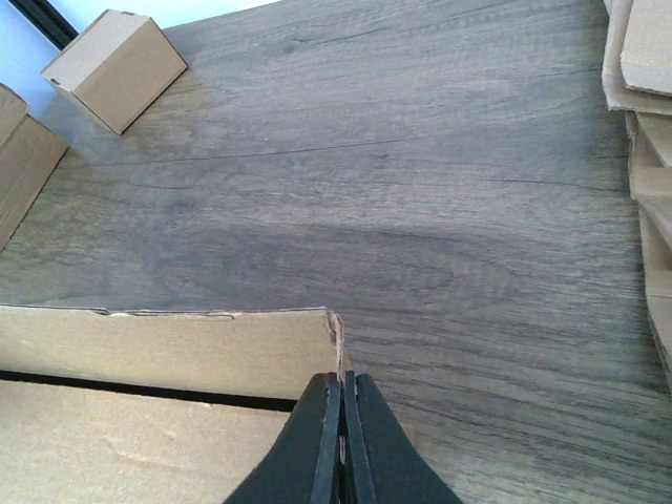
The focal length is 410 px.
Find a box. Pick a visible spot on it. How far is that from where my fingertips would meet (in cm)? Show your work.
Where the fingertips would meet: pixel (340, 399), depth ≈ 9.5 cm
Box: pixel (116, 68), depth ≈ 40.9 cm
Ahead = object depth - fingertip depth = 40.9 - 9.5 = 31.4 cm
Right of the fingertips ≈ -22.1 cm
Down from the fingertips ≈ -21.9 cm
Total distance = √(ahead² + right² + down²) = √(31.4² + (-22.1)² + (-21.9)²) = 44.2 cm
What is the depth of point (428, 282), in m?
0.23
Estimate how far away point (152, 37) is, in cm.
42.0
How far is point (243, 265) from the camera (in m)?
0.29
